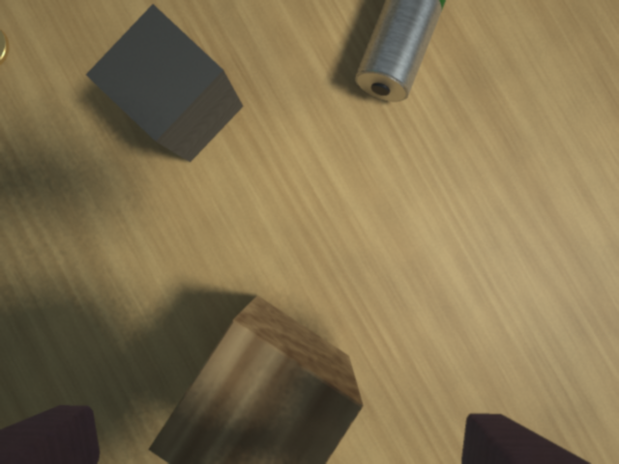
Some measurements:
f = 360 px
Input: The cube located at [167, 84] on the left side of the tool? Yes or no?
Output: yes
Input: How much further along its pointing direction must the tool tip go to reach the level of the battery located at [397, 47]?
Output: The fingertips would come level with the battery located at [397, 47] after a forward move of 6.2 cm.
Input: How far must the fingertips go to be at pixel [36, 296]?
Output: The gap between the jaw tips and pixel [36, 296] is about 12.0 cm.
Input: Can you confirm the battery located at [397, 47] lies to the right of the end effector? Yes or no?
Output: yes
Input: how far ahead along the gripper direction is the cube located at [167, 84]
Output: The forward offset of the cube located at [167, 84] from the gripper's fingertips along the approach axis is 4.7 cm.
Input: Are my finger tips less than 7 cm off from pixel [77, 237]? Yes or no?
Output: no
